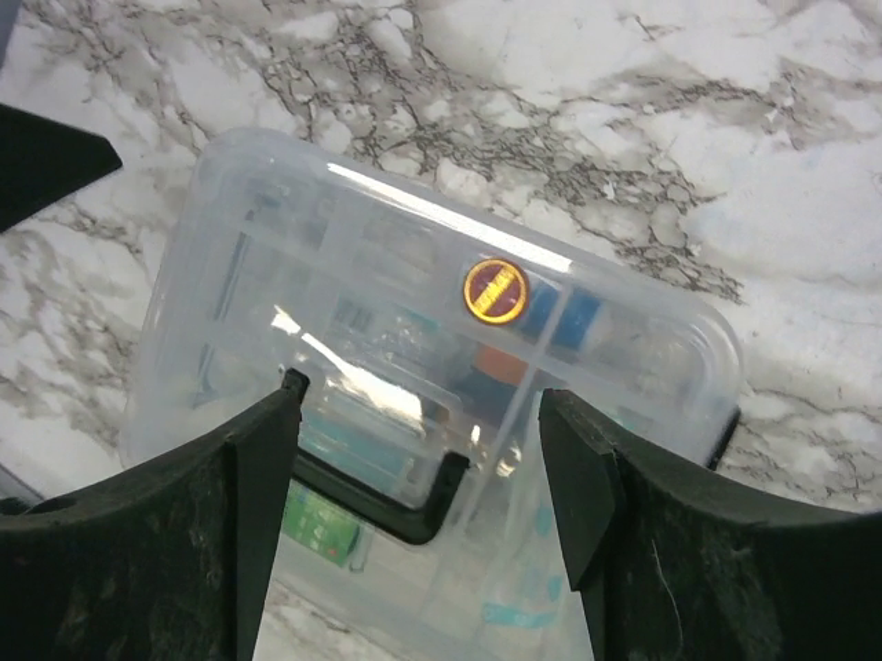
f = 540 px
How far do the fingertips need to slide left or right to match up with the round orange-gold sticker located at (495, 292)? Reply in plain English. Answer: The lateral shift required before the jaws line up with the round orange-gold sticker located at (495, 292) is 26 mm to the right.
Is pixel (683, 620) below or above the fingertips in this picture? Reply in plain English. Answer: Pixel (683, 620) appears below the fingertips in the picture.
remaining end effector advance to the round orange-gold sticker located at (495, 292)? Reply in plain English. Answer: Along the gripper's pointing direction, the round orange-gold sticker located at (495, 292) lies ahead of the fingertips by 51 mm.
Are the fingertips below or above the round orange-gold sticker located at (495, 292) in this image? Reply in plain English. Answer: In the image, the fingertips are below the round orange-gold sticker located at (495, 292).
